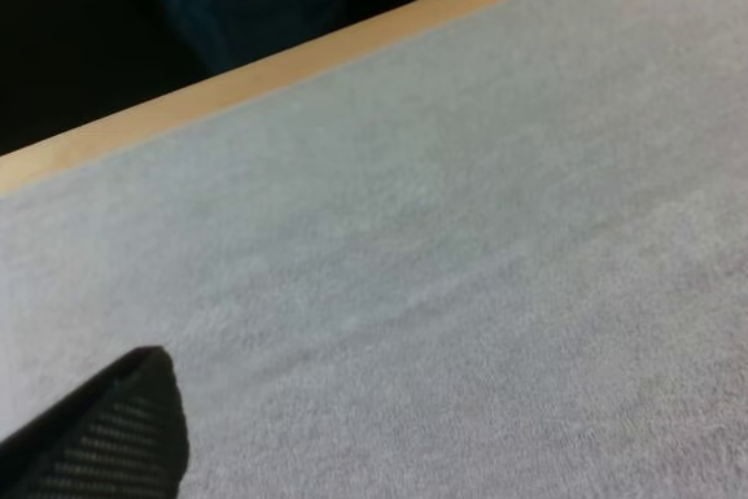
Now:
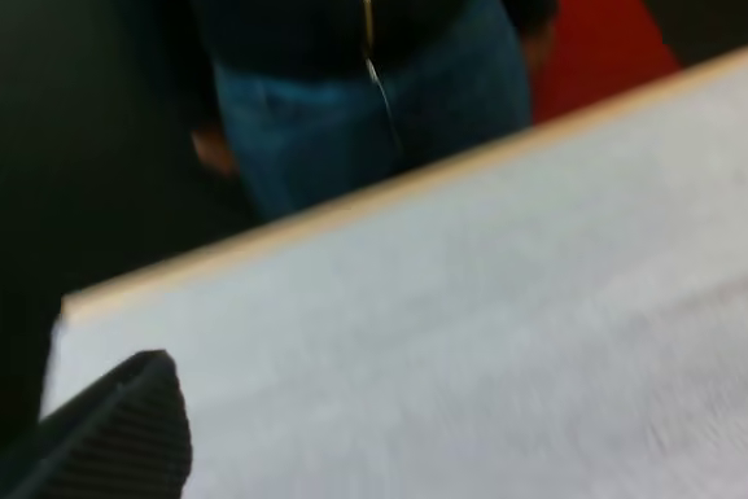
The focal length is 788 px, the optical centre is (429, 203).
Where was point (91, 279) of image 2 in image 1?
out of view
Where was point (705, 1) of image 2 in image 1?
out of view
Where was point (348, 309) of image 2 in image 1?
[303, 163]
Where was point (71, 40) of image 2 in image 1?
out of view
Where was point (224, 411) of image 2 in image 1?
[131, 319]
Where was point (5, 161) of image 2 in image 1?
out of view
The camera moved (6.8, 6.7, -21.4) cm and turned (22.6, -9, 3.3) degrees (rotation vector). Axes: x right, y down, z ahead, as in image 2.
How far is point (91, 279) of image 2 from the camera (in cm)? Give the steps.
In image 1: out of view, so can't triangulate
Estimated depth ≈ 180.7 cm
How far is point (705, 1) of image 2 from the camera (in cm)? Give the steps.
In image 1: out of view, so can't triangulate
Estimated depth ≈ 180.6 cm
